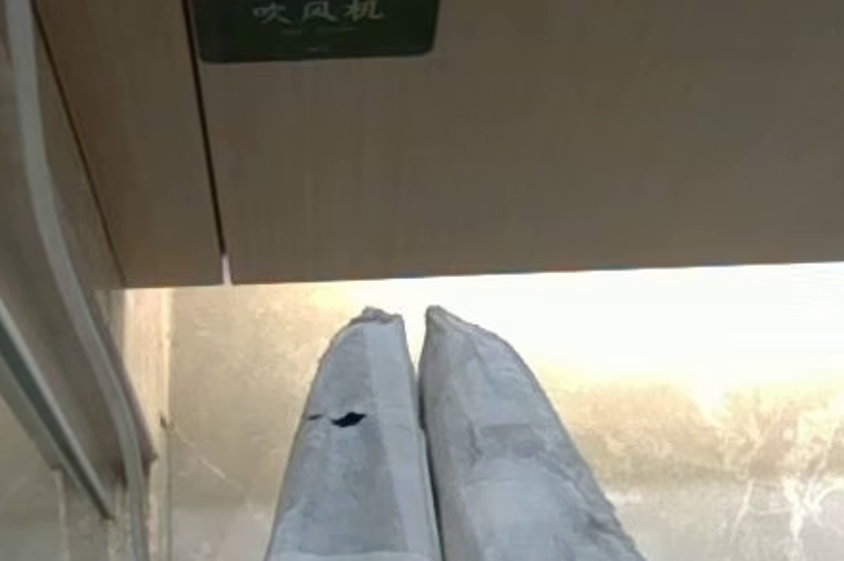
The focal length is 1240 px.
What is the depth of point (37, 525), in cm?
60.5
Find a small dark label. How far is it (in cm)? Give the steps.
Pixel: (340, 18)
Opposite edges: (196, 24), (436, 14)
Span in pixels = sqrt((436 - 196)^2 + (24 - 14)^2) = 240 px
Actual span ≈ 9.7 cm
Depth = focal length * actual span / span in pixels = 1240 * 9.7 / 240 = 50.1 cm
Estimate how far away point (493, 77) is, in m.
0.548
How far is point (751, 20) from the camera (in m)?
0.515
